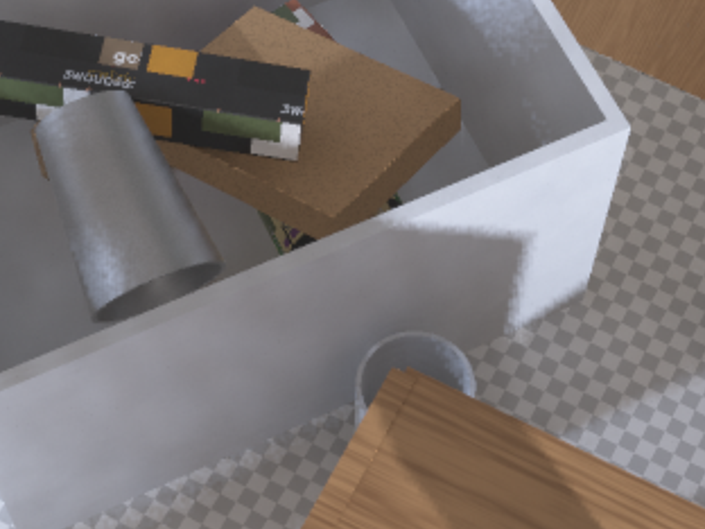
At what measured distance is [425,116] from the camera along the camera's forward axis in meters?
1.159

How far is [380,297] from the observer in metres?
1.109

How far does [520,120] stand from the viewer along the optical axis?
120.9 cm

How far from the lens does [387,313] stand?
1.133 meters

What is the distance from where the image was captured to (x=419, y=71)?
1344mm

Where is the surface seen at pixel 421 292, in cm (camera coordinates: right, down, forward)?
(4.1, 1.7, 113.0)

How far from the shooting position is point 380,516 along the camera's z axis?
778mm

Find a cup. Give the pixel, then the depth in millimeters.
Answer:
(123,209), 1046 millimeters

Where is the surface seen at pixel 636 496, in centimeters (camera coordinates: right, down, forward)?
(11.8, 9.7, 78.4)

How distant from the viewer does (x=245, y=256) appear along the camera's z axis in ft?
4.176

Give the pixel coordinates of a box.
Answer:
(150, 77)

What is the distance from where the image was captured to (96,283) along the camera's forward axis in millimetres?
1048
